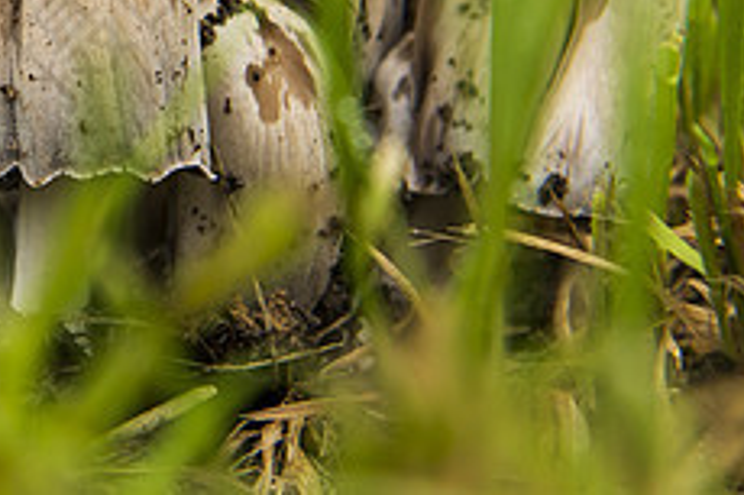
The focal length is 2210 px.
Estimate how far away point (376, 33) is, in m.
0.374
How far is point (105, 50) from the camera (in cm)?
32.7
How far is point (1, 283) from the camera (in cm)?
36.0
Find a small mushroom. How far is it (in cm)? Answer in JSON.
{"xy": [69, 11], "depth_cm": 32.8}
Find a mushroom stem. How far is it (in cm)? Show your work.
Position in the image: (43, 250)
Edge pixels: (37, 312), (46, 186)
Apparent size = sqrt((46 - 37)^2 + (312 - 186)^2) = 126 px
Actual size: about 2.0 cm
Depth = focal length * actual size / apparent size = 2210 * 2.0 / 126 = 35.1 cm
